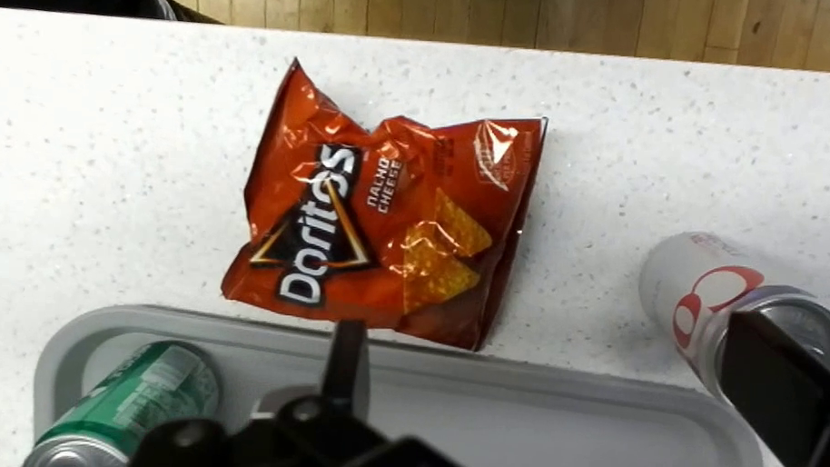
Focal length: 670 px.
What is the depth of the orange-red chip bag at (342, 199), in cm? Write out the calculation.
True size ≈ 13.2 cm
Opposite edges: (249, 176), (516, 242)
Apparent size = √((516 − 249)² + (242 − 176)²) = 275 px
Depth = focal length × true size / apparent size = 670 × 13.2 / 275 = 32.2 cm
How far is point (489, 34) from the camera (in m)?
1.098
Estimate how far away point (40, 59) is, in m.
0.335
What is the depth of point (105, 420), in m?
0.296
